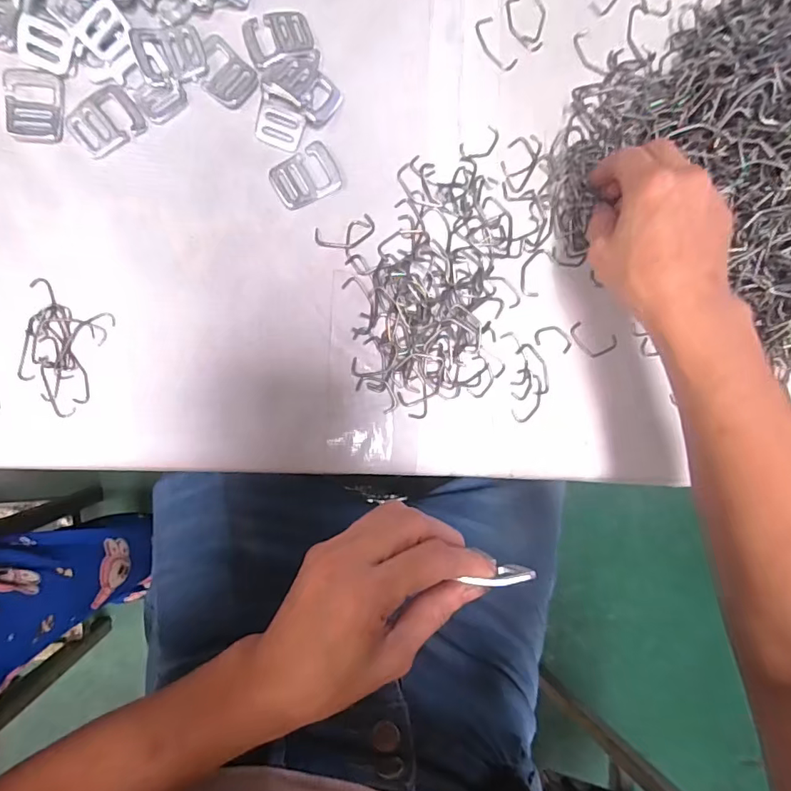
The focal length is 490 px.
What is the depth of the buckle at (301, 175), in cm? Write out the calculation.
Edges: (277, 195), (335, 161)
Real span ~ 4.6 cm
Apparent span = sqrt((335 - 277)**2 + (195 - 161)**2) = 67 px
Distance from the camera = focal length * real span / apparent span = 490 * 4.6 / 67 = 33.6 cm
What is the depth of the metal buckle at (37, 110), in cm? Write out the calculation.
Edges: (33, 69), (33, 143)
Real span ~ 4.6 cm
Apparent span = 143 - 69 = 74 px
Distance from the camera = focal length * real span / apparent span = 490 * 4.6 / 74 = 30.5 cm
